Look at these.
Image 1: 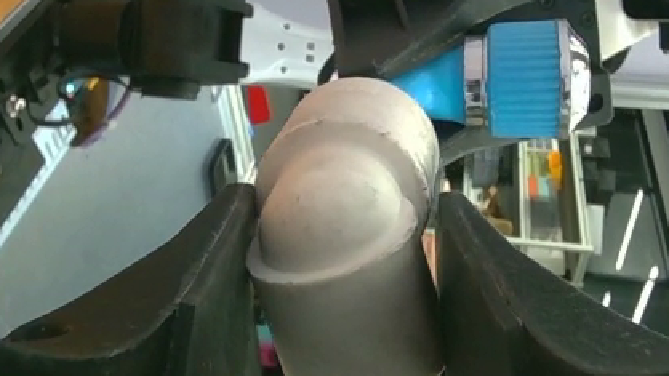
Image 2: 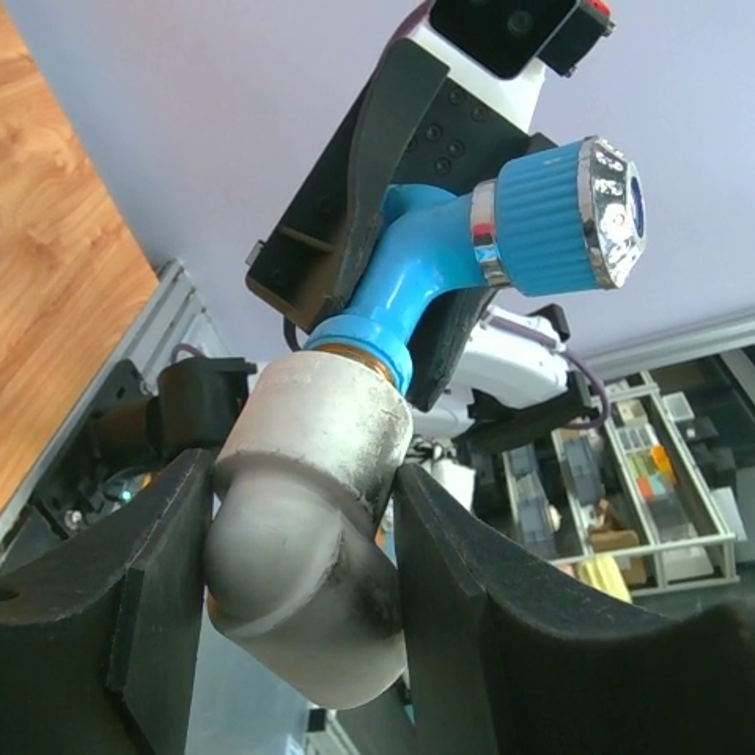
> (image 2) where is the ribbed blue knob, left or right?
right
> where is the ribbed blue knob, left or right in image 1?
right
